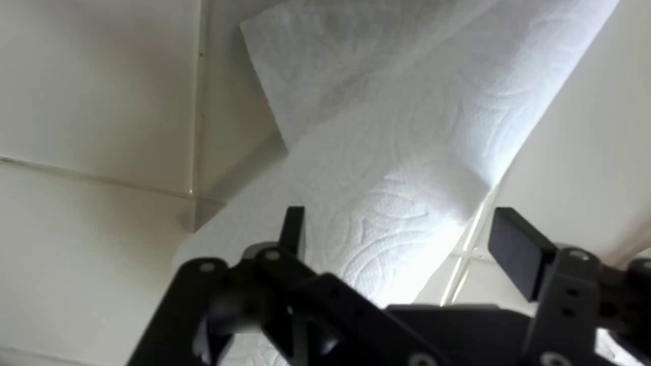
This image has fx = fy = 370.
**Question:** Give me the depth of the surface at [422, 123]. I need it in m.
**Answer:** Roughly 0.157 metres.

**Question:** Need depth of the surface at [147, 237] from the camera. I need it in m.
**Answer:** Roughly 0.221 metres.

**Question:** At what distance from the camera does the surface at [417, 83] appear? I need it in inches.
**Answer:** Roughly 6.3 inches.

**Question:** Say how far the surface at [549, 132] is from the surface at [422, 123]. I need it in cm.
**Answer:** Roughly 6.6 centimetres.

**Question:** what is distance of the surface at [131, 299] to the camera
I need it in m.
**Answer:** Roughly 0.243 metres.

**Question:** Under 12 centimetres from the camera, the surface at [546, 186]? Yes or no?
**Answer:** No.

